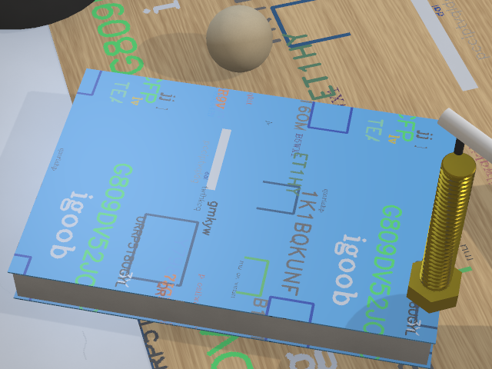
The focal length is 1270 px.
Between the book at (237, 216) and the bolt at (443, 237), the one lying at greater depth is the book.
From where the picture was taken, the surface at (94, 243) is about 0.706 m away.
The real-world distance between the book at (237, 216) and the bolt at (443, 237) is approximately 0.282 m.
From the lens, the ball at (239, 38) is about 0.795 m away.
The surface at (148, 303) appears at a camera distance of 0.693 m.
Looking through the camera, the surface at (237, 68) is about 0.809 m away.
